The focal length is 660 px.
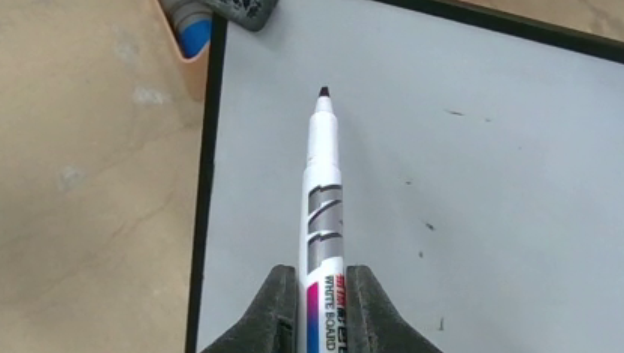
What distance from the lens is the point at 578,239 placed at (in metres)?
0.236

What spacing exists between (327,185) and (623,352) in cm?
17.1

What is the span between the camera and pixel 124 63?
1.391ft

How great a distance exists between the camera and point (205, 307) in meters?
0.291

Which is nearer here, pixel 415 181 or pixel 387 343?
pixel 387 343

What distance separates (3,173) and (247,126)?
0.705 ft

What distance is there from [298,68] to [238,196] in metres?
0.060

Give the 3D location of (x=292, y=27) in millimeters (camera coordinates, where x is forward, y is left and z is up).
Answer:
(225, 6, 50)

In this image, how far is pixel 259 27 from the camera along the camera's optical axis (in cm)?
21.8

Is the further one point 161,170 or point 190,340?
point 161,170

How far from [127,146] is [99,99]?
0.125 feet

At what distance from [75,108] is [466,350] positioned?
0.278 meters

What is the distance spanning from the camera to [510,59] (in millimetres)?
213

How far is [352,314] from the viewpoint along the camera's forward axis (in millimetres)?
116

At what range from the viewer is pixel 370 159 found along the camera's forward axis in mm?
241

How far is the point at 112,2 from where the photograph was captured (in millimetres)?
444

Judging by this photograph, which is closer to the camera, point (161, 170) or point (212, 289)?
point (212, 289)

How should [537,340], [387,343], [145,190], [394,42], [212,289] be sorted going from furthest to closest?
[145,190]
[212,289]
[537,340]
[394,42]
[387,343]

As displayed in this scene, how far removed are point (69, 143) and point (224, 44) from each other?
204 millimetres

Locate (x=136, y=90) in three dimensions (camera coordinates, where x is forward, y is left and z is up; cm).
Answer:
(41.5, 11.0, 5.3)

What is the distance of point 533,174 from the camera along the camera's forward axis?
229 millimetres

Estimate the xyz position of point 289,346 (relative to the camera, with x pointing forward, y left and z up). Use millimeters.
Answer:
(99, 3, -26)

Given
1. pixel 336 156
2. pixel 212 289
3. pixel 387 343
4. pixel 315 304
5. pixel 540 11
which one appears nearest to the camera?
pixel 387 343
